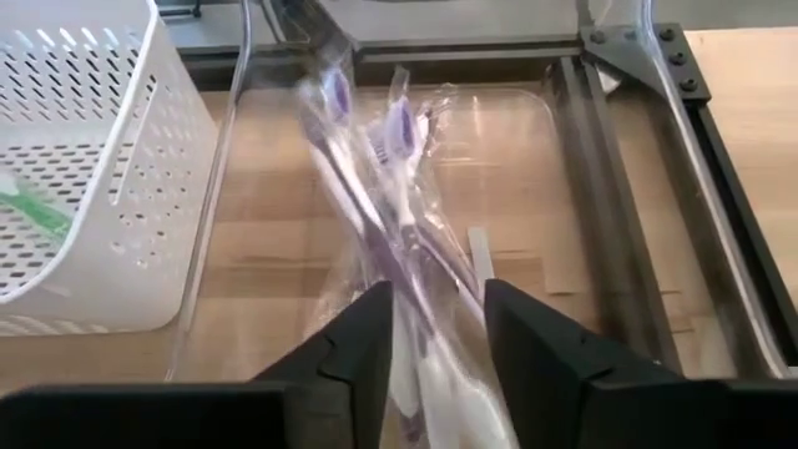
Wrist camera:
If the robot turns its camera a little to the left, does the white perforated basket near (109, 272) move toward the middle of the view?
Yes.
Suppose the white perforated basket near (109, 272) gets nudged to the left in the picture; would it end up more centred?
No.
